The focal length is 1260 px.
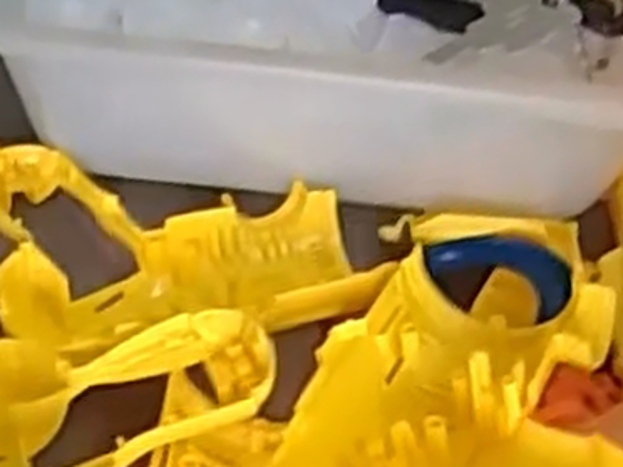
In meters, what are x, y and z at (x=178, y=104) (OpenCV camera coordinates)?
(-0.047, -0.046, 0.443)

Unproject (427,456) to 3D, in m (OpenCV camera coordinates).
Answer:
(0.033, 0.063, 0.375)

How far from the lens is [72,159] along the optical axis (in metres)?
0.48

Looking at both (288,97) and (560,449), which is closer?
(560,449)

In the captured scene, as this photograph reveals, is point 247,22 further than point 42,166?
No

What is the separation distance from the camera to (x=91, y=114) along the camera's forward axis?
0.45 metres

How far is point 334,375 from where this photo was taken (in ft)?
1.27

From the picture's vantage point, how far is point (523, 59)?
1.426ft

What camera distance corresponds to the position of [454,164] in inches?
18.17

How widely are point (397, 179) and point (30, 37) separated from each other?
0.494 ft

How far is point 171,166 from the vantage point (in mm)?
485

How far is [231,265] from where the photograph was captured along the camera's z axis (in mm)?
459

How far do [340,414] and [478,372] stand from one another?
0.04 meters

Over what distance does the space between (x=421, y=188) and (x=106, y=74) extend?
130 mm

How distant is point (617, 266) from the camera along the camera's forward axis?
0.47 meters

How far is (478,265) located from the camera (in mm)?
463

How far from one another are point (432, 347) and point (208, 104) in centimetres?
11.4

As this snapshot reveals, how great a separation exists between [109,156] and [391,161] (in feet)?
0.35

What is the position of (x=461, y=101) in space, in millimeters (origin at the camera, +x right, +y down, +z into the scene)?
(49, -44, 422)

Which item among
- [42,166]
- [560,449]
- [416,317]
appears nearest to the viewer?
[560,449]

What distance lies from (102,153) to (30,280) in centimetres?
6.8

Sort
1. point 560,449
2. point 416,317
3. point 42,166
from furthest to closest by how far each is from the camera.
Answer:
point 42,166 > point 416,317 > point 560,449
